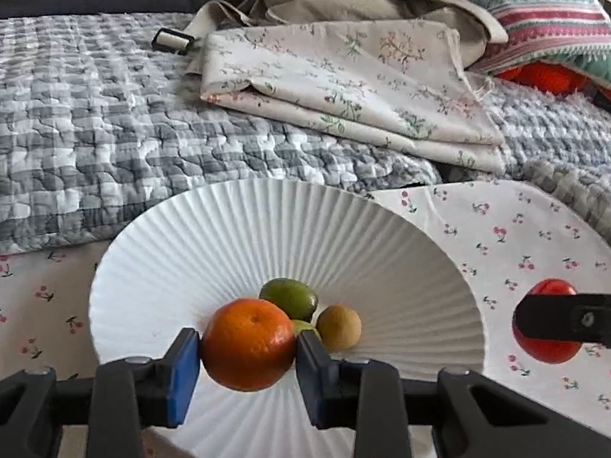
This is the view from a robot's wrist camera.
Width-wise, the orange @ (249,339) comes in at 3 cm.
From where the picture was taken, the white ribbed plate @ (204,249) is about 29 cm away.
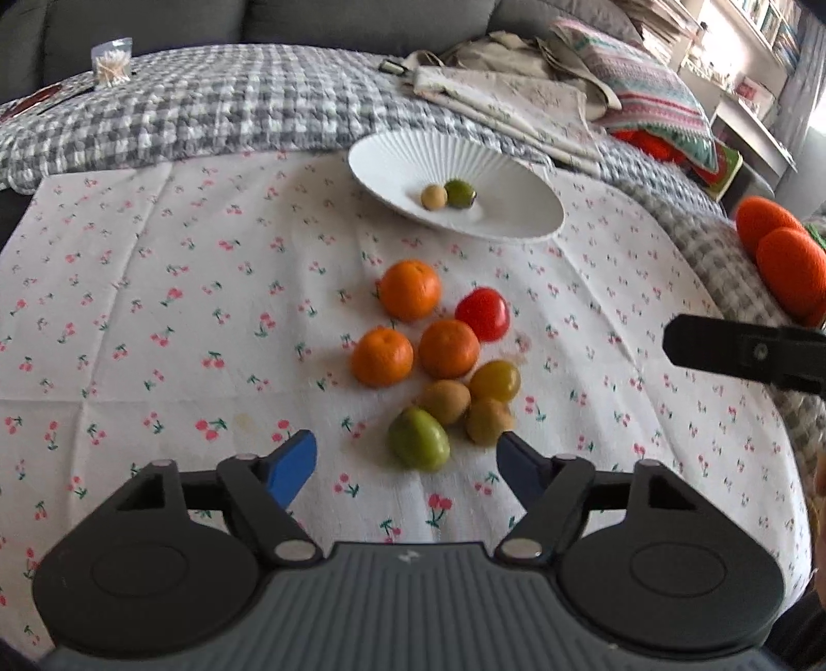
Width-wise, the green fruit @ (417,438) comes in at 3 cm.
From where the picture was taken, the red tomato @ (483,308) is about 25 cm away.
